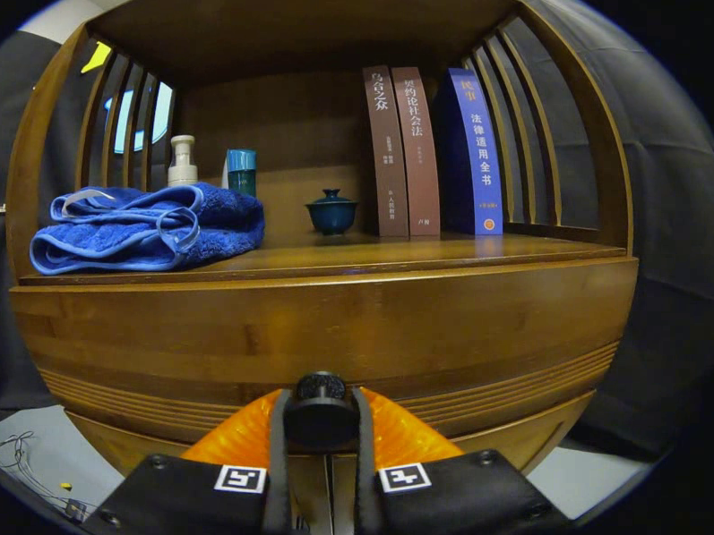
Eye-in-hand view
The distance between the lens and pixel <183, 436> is 13.6 cm.
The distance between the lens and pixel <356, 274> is 14.3 cm.
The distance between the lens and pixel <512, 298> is 14.5 cm.
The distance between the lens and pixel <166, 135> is 39.6 cm.
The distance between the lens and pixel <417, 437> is 8.8 cm.
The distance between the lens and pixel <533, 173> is 30.6 cm.
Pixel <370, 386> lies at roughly 14.4 cm from the camera.
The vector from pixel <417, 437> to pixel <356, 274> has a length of 8.9 cm.
